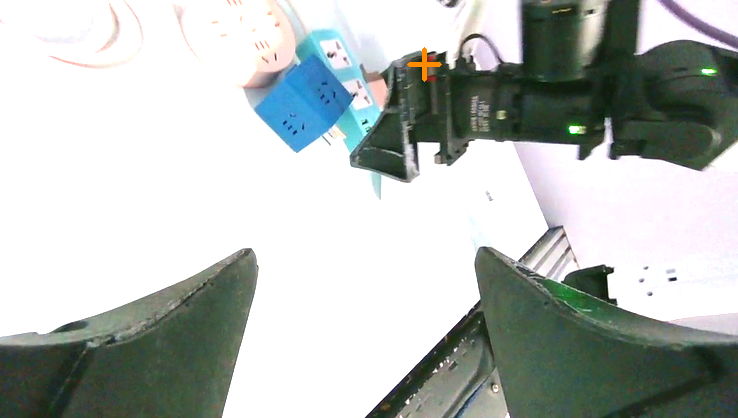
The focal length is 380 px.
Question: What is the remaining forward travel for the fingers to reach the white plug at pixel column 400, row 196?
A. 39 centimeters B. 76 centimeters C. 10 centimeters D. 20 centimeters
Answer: D

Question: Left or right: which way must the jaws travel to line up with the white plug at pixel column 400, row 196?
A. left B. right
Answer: B

